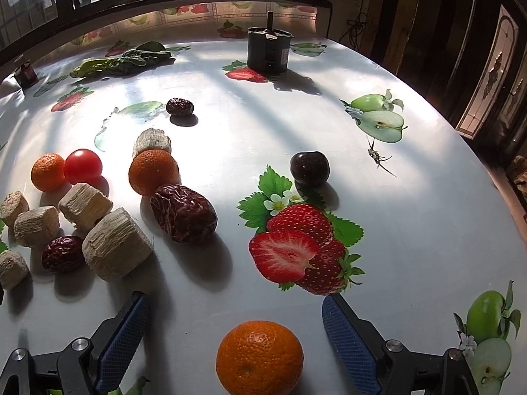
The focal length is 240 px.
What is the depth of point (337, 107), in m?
0.230
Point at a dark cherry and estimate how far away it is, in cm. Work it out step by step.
Location: (309, 167)
Edge pixels: (309, 151), (310, 188)
Size in the image = √((310 − 309)² + (188 − 151)²) = 37 px
Real size ≈ 2.4 cm
Depth = focal length × real size / size in the image = 240 × 2.4 / 37 = 15.6 cm
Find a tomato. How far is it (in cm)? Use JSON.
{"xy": [82, 165], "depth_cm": 14.5}
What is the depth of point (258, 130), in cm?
19.7
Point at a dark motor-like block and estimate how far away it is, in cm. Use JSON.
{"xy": [270, 50], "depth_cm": 25.0}
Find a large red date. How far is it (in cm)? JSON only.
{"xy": [183, 213], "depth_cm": 11.8}
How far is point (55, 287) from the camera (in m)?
0.118
